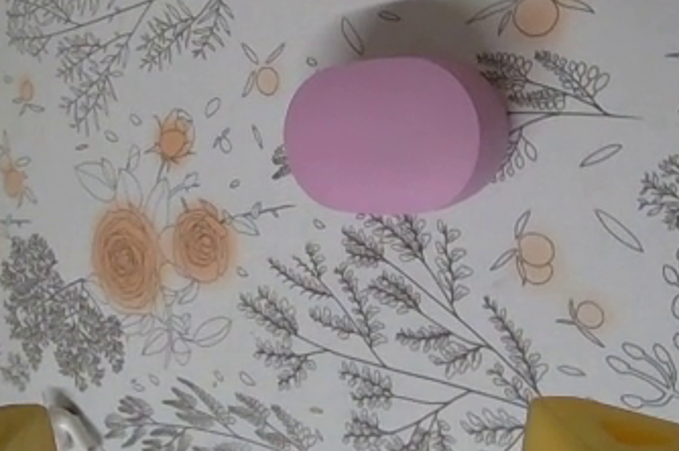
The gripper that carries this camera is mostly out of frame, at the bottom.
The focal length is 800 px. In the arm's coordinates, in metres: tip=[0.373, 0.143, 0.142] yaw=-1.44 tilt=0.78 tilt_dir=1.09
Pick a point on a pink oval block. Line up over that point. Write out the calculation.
Pink oval block: at (393, 133)
Going straight down, the gripper lands at: (618, 267)
Error right in the picture ≈ -0.047 m
Error up in the picture ≈ 0.033 m
Picture right, in the arm's axes = (cos(yaw), sin(yaw)) = (cos(-1.44), sin(-1.44)) = (0.130, -0.991)
Picture up, in the arm's axes = (-sin(yaw), cos(yaw)) = (0.991, 0.130)
Move = error right · picture right + error up · picture up = -0.047 · (0.130, -0.991) + 0.033 · (0.991, 0.130) = (0.027, 0.051) m
Target = tip + move = (0.373, 0.143) + (0.027, 0.051) = (0.400, 0.194) m
Length of the move = √(0.027² + 0.051²) = 0.058 m
Lined up before moving (within 0.02 m)? 0.058 ≥ 0.02, so no
